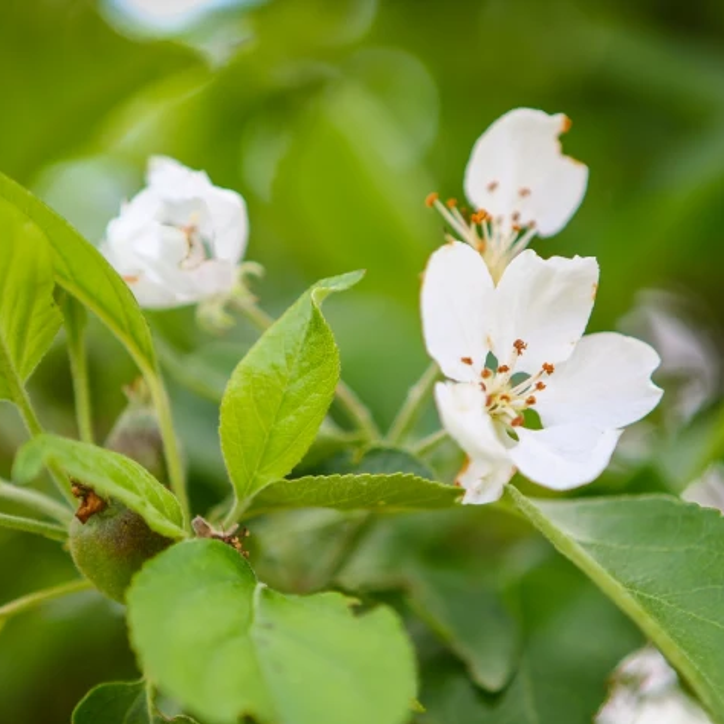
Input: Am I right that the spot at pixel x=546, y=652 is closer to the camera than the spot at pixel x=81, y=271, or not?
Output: No.
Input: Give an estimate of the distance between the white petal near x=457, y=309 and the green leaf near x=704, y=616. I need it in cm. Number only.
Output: 5.3
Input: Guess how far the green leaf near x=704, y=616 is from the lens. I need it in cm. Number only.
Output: 18.6
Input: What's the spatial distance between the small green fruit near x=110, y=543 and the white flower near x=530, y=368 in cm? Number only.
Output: 6.4
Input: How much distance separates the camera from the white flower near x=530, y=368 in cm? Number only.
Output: 20.6
